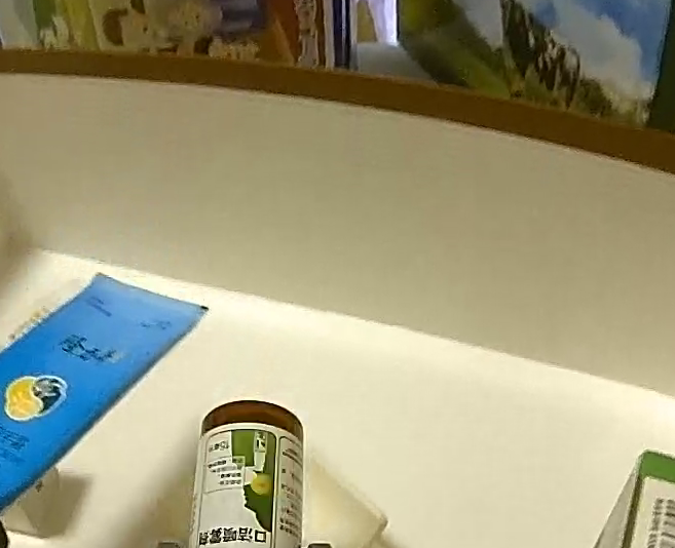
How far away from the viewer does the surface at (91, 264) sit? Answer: About 36.1 centimetres.
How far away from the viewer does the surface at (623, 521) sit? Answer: About 13.6 centimetres.
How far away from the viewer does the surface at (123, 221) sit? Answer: About 33.6 centimetres.
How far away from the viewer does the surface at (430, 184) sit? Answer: About 27.4 centimetres.
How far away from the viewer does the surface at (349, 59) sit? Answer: About 39.1 centimetres.
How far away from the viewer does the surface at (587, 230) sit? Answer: About 26.4 centimetres.
